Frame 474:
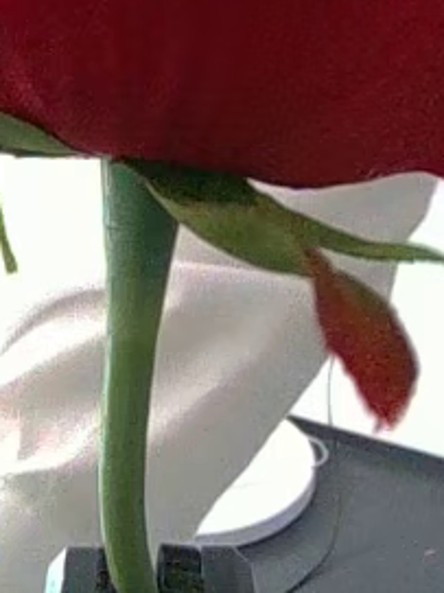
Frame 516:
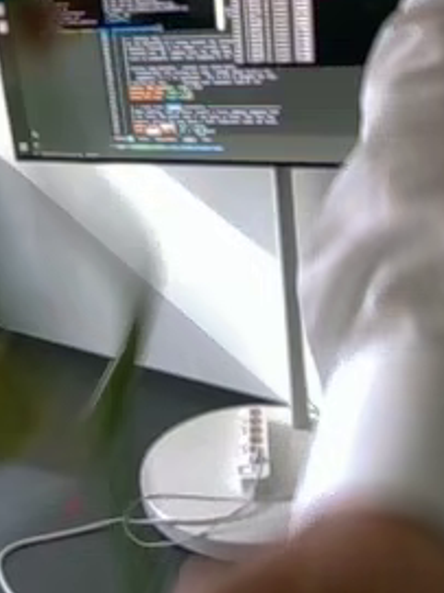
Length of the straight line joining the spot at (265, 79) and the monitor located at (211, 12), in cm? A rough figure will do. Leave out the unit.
18
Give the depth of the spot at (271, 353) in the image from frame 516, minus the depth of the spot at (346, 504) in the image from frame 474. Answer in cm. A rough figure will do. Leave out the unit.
32
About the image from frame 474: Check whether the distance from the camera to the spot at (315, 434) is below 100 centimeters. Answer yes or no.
No
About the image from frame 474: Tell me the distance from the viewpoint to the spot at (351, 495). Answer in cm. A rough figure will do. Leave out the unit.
208
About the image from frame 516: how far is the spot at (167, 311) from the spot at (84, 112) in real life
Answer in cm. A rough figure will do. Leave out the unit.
80
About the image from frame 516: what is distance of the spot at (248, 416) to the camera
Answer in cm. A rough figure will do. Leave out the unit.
227
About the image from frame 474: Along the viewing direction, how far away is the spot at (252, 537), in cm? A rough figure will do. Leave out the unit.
193
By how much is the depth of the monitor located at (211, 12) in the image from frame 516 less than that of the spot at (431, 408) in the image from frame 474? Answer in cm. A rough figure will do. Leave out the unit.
48
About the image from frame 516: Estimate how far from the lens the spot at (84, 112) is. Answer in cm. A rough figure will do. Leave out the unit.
188
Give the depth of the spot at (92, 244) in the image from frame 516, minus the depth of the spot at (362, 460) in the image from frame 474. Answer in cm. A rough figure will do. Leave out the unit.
36
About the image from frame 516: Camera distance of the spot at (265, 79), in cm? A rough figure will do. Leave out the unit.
173
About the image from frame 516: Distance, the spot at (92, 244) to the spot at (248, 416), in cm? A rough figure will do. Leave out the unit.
71
